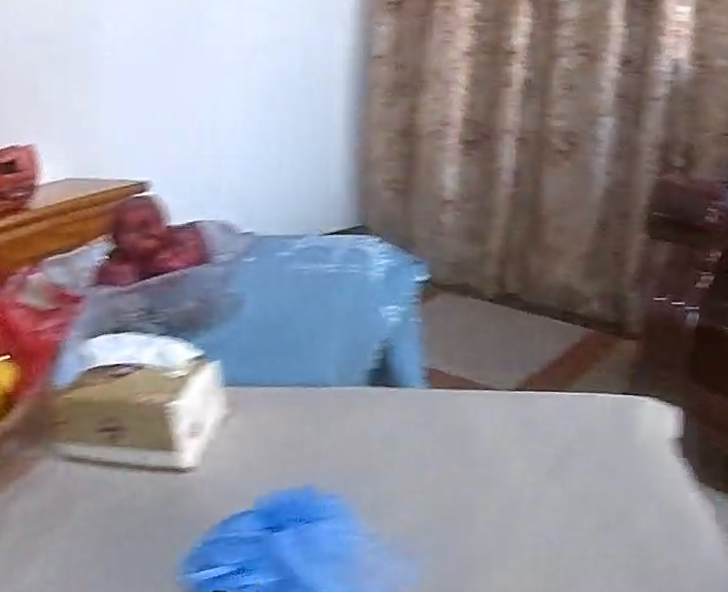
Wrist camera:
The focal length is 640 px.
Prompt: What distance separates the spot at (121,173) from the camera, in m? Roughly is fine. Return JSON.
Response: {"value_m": 1.9}

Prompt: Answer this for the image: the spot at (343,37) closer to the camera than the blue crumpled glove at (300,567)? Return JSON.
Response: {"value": false}

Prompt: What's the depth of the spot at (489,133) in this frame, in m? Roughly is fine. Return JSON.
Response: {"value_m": 2.2}

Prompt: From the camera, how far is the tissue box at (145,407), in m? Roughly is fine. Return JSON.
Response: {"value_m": 0.4}

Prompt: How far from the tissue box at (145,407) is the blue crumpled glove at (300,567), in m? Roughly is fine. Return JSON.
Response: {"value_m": 0.2}

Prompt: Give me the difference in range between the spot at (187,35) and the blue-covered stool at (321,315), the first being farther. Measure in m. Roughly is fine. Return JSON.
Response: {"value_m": 1.2}

